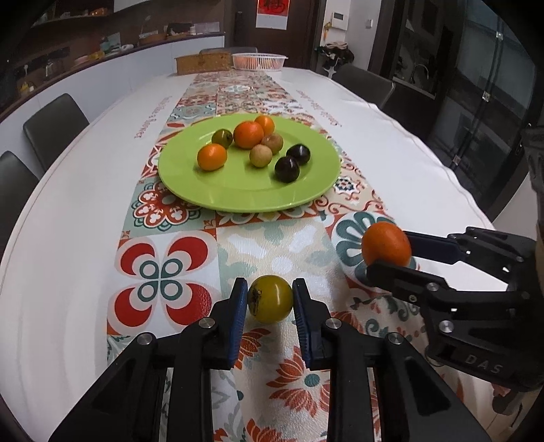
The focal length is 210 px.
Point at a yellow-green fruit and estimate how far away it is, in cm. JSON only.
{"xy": [270, 298], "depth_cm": 11.0}
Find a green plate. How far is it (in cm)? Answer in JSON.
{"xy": [238, 194], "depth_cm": 18.9}
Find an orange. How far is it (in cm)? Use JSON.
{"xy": [387, 244], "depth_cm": 12.0}
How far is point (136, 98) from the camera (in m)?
0.48
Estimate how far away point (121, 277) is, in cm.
14.2
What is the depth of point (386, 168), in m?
0.28
